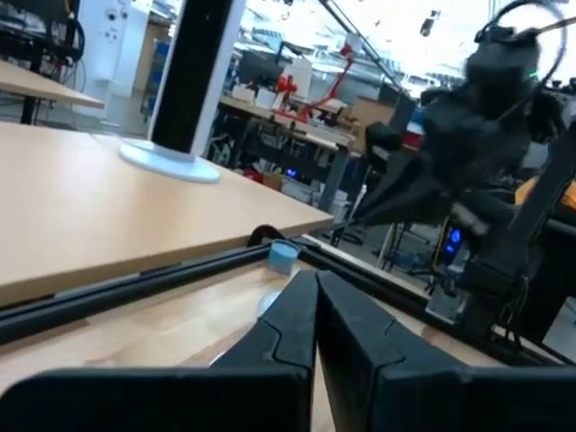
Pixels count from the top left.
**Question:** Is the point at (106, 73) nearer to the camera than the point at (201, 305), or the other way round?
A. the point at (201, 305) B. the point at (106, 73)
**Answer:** A

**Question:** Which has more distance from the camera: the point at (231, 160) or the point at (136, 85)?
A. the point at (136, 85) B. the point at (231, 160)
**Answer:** A

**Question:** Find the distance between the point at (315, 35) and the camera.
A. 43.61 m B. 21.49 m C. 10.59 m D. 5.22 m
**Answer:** D

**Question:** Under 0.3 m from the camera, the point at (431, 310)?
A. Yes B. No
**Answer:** B

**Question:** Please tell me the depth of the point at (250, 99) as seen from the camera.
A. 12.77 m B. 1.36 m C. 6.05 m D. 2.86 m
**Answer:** D

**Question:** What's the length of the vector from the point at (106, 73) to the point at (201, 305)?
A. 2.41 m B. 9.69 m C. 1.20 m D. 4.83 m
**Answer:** D

